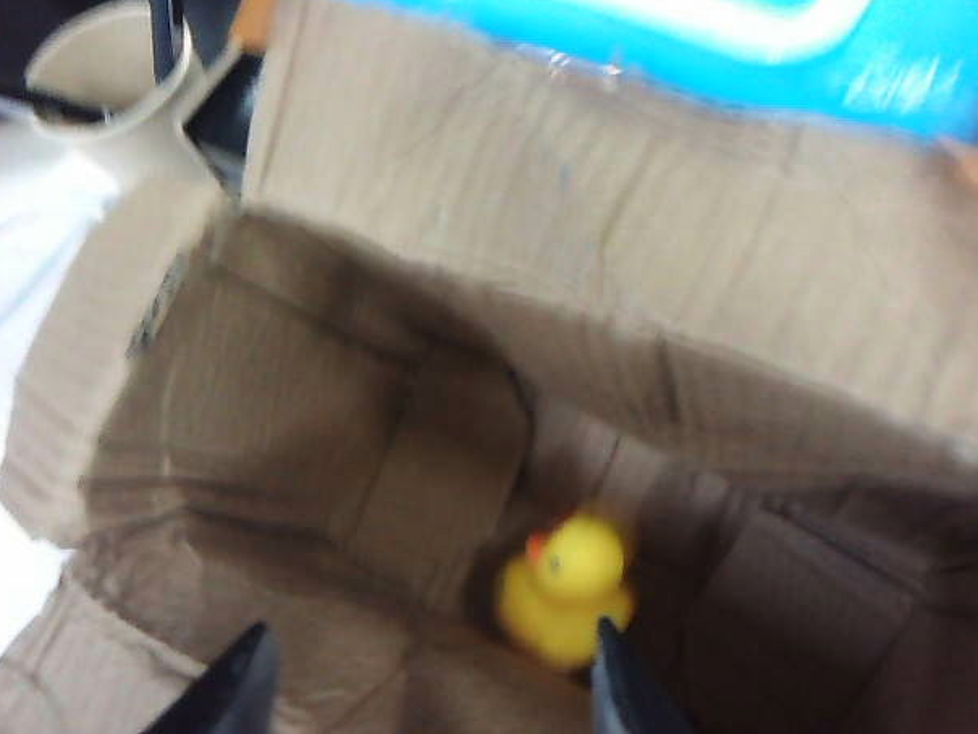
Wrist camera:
[request] So is the yellow duck doll located at (564, 590) left of the fingers, or right of them? Tell me briefly.
[reply] Pretty sure it's right.
[request] Looking at this wrist-camera photo, should the end effector go up or down to be pointed right at the paper box located at (466, 170)? Tell me briefly.
[reply] That's a move up.
[request] Along the gripper's pointing direction, would the paper box located at (466, 170) lie beyond a 20 cm advance? Write 1 for yes and 0 for no.
[reply] 0
[request] Looking down the gripper's axis, how far ahead of the tips is the yellow duck doll located at (564, 590)? Tell me briefly.
[reply] Approximately 9.5 cm.
